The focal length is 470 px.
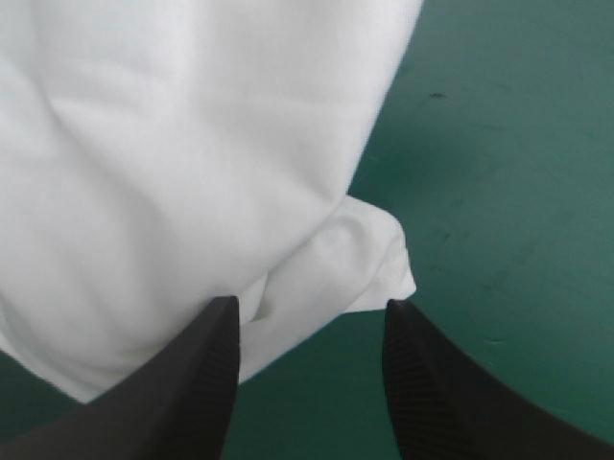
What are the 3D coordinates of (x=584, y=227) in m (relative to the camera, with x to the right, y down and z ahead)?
(0.092, 0.007, 0.159)

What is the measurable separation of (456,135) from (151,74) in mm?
93

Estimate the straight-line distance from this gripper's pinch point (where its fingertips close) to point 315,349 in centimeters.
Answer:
6.1

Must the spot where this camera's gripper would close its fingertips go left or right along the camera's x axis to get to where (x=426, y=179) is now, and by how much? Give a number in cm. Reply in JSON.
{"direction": "right", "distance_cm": 3.8}

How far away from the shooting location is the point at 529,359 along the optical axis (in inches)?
6.96

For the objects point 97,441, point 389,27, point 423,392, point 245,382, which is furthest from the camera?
point 245,382

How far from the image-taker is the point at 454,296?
0.556 feet

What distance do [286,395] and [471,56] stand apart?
0.140 m

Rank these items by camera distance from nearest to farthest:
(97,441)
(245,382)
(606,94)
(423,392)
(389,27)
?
1. (97,441)
2. (423,392)
3. (389,27)
4. (606,94)
5. (245,382)

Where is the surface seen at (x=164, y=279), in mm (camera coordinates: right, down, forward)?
(-40, 20, 133)

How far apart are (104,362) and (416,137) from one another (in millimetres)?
119

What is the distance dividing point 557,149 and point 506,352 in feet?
0.251

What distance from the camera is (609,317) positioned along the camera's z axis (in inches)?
6.67

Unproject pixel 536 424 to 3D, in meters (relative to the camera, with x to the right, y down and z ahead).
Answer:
(0.033, 0.031, 0.069)

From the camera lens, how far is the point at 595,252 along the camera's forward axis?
16.1 centimetres

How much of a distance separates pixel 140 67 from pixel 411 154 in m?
0.085

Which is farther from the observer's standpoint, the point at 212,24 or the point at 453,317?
the point at 453,317

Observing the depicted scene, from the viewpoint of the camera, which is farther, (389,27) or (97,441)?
(389,27)

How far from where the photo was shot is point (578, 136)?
0.149m

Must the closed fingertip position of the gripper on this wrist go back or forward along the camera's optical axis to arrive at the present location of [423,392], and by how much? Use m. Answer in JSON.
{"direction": "back", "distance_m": 0.035}

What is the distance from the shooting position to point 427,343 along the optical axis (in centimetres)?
9.5

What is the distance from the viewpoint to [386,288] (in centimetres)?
16.5

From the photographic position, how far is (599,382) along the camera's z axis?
0.587ft

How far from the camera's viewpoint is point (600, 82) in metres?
0.144

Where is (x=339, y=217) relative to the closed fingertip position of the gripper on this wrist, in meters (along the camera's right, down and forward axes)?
(0.009, -0.029, 0.024)

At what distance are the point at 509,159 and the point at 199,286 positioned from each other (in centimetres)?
10.4

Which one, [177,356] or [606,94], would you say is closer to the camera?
[177,356]
